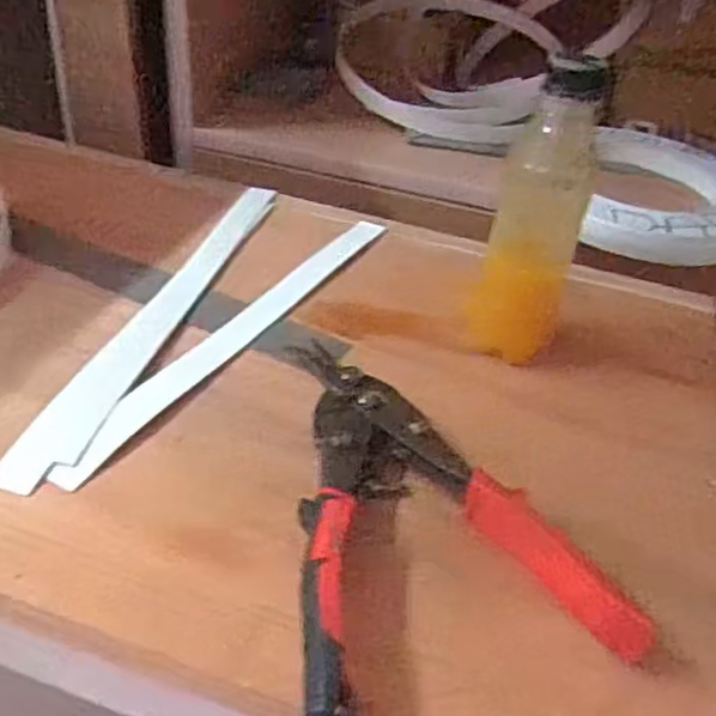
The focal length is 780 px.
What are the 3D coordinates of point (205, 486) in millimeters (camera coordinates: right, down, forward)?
(-73, 62, 377)

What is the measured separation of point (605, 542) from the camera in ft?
1.269

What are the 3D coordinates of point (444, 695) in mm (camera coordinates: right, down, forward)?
(34, 130, 304)

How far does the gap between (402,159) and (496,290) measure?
19.77 inches

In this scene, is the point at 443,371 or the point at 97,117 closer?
the point at 443,371

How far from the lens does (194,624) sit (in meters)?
0.319

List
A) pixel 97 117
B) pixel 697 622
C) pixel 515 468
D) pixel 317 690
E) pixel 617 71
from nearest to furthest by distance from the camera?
1. pixel 317 690
2. pixel 697 622
3. pixel 515 468
4. pixel 97 117
5. pixel 617 71

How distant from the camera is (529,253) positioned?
0.440 m

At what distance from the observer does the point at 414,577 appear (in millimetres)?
345

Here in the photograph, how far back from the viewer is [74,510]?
0.358 meters

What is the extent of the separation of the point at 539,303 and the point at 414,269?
127 mm

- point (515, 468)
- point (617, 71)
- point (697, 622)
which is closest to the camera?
point (697, 622)

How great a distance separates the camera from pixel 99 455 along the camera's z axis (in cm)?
38.3

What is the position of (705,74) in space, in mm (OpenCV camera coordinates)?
(417, -339, 924)

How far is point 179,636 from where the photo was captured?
12.38 inches

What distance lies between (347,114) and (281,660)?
0.756 m

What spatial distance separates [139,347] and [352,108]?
1.904 ft

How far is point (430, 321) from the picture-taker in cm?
51.0

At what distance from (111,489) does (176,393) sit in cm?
7.3

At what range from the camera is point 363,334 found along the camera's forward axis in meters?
0.489

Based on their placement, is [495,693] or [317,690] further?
[495,693]

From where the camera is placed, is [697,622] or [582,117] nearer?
[697,622]

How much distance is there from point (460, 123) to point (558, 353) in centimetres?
45.4
